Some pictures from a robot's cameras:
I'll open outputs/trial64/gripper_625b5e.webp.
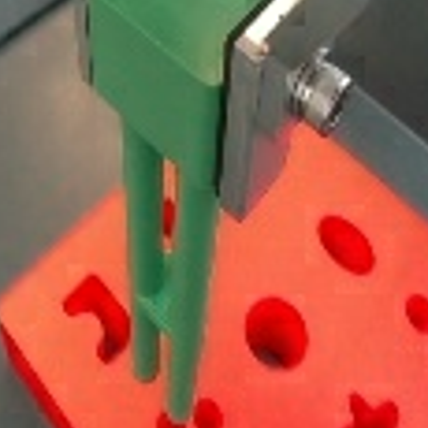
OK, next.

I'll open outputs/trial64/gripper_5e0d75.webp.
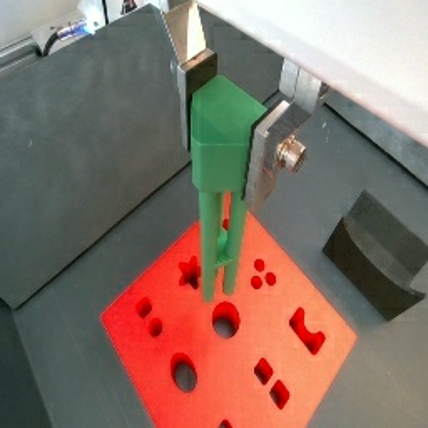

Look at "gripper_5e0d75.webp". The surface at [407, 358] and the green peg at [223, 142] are 39.4 cm apart.
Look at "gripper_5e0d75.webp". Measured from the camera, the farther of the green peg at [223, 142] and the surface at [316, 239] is the surface at [316, 239].
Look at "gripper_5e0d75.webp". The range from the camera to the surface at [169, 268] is 35.4 cm.
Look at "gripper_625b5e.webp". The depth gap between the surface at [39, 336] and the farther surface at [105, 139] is 14.0 cm.
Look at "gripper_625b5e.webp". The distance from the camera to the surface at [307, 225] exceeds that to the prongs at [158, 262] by 18.4 cm.
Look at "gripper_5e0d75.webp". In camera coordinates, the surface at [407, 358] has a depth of 35.9 cm.
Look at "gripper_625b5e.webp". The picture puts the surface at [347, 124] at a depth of 49.1 cm.
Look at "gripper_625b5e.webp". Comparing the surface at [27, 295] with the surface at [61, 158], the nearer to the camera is the surface at [27, 295].
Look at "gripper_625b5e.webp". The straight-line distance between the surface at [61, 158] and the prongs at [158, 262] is 27.9 cm.
